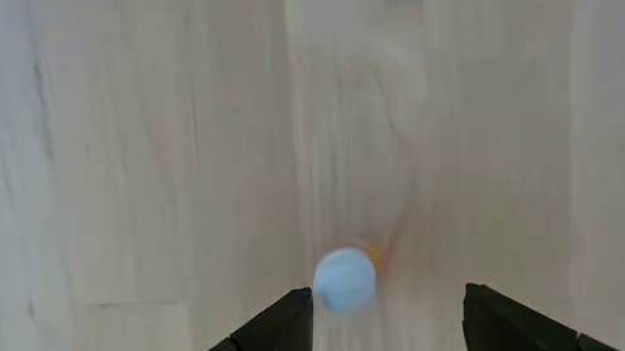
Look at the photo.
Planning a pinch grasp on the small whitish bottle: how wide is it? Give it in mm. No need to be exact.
approximately 18 millimeters

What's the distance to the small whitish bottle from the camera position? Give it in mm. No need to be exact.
approximately 112 millimeters

